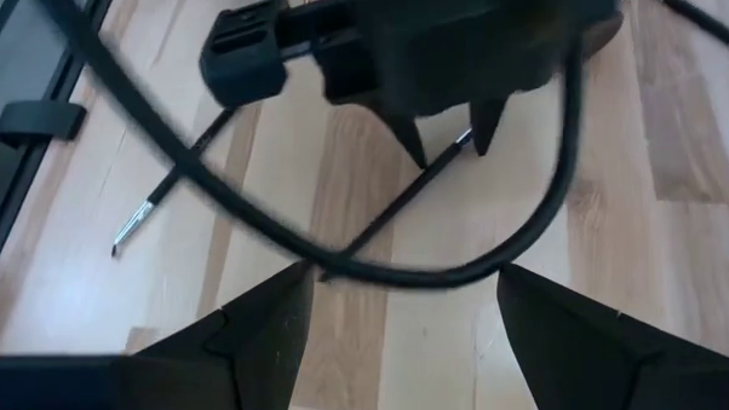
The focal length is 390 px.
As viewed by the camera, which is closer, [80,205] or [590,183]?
[590,183]

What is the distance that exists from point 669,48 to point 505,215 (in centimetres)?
14.3

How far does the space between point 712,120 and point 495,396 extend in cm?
18.5

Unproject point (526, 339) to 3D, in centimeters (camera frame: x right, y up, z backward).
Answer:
(3.7, -3.1, -8.9)

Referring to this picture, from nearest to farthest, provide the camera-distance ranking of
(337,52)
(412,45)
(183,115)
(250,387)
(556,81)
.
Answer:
1. (250,387)
2. (412,45)
3. (337,52)
4. (556,81)
5. (183,115)

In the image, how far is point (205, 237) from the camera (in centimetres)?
22.1

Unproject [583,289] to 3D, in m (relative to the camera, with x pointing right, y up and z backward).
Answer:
(0.104, -0.040, -0.185)

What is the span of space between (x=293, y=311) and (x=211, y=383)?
34 millimetres

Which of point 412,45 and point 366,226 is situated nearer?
point 412,45

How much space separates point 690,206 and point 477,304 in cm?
11.8

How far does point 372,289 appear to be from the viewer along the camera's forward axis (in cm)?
19.8

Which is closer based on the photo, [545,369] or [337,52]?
[545,369]

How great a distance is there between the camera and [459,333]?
0.608 ft

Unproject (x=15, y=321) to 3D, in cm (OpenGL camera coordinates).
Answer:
(-19.3, -6.4, -21.8)

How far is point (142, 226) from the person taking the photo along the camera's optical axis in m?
0.229

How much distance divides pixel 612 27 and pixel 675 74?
4.9 cm

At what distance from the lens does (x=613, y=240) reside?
0.191 m

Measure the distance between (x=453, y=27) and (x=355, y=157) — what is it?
142 mm

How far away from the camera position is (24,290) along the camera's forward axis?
0.224 meters

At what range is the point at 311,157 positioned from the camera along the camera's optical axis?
0.231 metres

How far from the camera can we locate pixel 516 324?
9.4 cm

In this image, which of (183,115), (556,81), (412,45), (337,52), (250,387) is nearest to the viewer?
(250,387)

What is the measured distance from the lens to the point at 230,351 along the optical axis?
0.197 feet
